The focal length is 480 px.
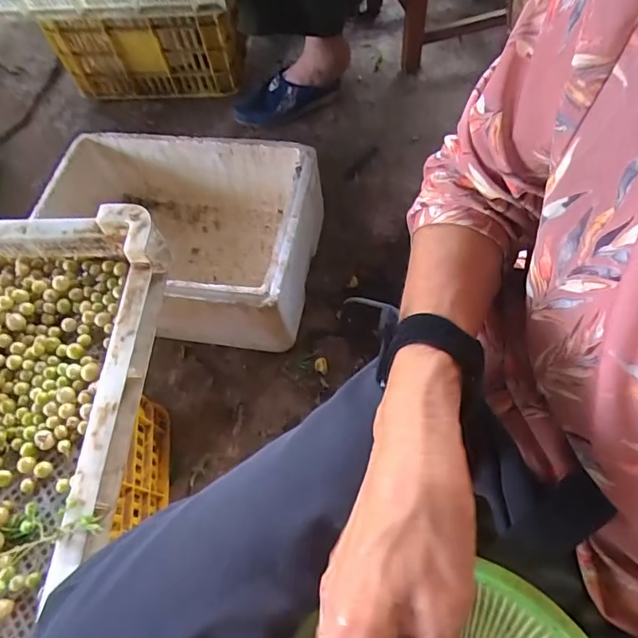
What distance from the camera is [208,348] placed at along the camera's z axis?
33.79 inches

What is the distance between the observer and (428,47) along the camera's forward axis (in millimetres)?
1167

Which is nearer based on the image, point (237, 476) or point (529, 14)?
point (529, 14)

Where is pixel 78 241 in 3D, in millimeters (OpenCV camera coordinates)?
(-264, -85, 524)

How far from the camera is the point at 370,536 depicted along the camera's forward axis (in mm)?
200

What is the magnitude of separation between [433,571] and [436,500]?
2.6 centimetres

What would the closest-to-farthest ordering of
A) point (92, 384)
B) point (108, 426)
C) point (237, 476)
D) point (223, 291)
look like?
point (237, 476) < point (108, 426) < point (92, 384) < point (223, 291)

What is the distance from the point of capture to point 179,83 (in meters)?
1.25

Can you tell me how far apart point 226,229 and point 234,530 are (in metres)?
0.77

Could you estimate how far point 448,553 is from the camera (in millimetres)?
192

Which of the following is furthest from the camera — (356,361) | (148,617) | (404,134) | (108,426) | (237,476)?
(404,134)

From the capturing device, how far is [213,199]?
1000 millimetres

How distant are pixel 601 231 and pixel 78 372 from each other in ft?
1.48

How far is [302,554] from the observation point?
0.28 m

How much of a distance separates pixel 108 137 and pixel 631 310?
94.1cm

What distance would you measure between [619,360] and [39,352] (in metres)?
0.49

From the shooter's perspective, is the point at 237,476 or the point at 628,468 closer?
the point at 628,468

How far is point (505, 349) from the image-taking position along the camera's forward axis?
0.31 meters

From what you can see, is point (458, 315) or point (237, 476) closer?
point (458, 315)

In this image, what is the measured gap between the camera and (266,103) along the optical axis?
4.081 ft

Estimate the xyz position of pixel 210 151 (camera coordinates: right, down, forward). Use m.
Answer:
(-0.201, -0.309, 0.882)

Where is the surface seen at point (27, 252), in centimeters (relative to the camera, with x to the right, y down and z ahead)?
(-33.3, -7.6, 54.5)

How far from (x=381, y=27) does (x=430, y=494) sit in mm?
1513
